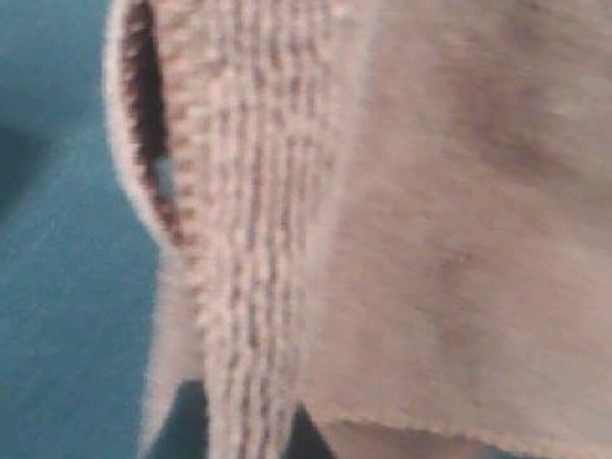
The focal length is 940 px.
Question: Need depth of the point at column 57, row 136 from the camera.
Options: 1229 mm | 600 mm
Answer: 600 mm

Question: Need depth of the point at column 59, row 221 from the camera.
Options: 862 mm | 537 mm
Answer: 537 mm

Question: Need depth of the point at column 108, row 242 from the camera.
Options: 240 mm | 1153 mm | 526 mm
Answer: 526 mm

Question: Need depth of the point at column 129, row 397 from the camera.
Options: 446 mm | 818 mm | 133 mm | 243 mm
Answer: 446 mm

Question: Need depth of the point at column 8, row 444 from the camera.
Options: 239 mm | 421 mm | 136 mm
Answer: 421 mm

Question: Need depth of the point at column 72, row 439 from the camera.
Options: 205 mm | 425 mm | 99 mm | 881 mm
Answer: 425 mm

